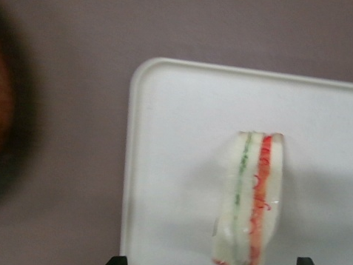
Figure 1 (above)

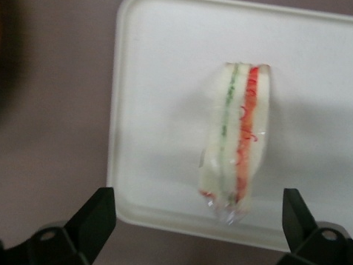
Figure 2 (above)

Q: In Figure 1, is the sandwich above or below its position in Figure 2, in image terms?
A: below
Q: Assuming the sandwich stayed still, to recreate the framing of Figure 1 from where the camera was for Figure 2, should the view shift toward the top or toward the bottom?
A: toward the top
